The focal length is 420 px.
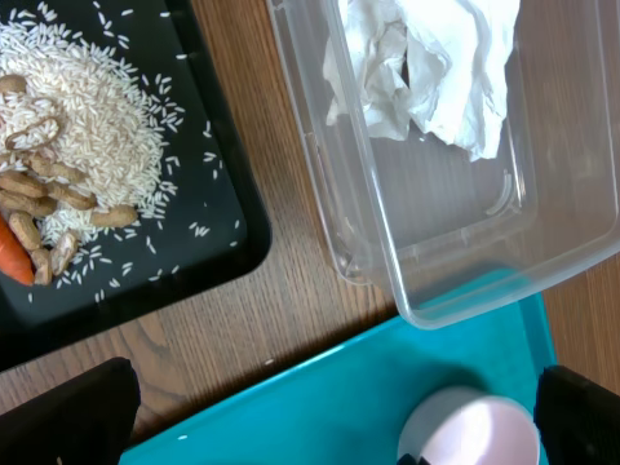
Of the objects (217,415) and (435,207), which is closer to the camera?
(217,415)

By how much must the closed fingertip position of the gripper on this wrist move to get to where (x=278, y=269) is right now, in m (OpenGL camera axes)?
(-0.028, 0.007, -0.211)

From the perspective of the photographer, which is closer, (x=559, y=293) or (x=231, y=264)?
(x=231, y=264)

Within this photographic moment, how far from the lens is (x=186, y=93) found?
273 millimetres

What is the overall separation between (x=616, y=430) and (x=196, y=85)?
0.897ft

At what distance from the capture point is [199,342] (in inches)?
11.71

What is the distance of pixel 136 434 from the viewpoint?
29.4 cm

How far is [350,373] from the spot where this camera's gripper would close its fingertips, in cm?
24.8

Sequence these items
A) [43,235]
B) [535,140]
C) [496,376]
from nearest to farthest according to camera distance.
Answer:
[43,235], [535,140], [496,376]

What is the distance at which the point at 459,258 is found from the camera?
344 millimetres

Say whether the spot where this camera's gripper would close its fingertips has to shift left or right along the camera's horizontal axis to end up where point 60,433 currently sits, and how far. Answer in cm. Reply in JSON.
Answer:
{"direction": "left", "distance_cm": 4.7}

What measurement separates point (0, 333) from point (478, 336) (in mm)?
349

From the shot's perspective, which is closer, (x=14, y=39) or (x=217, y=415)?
(x=14, y=39)

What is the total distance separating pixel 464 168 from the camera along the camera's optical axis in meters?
0.335

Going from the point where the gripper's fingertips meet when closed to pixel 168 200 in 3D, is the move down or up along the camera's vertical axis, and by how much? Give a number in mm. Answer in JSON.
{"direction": "up", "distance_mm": 54}

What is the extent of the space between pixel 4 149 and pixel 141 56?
0.092m

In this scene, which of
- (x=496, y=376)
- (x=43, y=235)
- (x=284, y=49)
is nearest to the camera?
(x=43, y=235)

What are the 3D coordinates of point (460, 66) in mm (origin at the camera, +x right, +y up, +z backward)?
(92, 101, -250)

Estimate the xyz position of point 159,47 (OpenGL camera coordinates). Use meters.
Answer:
(-0.093, 0.115, -0.266)

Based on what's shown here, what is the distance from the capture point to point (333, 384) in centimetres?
32.6

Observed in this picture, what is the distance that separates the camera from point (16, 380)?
269 millimetres

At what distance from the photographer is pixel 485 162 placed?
1.111 ft

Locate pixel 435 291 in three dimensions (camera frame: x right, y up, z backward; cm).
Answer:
(10.5, -4.9, -34.2)

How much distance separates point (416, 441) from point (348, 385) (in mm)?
68

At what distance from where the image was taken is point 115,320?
0.893ft

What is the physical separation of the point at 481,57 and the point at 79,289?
0.287 metres

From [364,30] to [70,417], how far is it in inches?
10.04
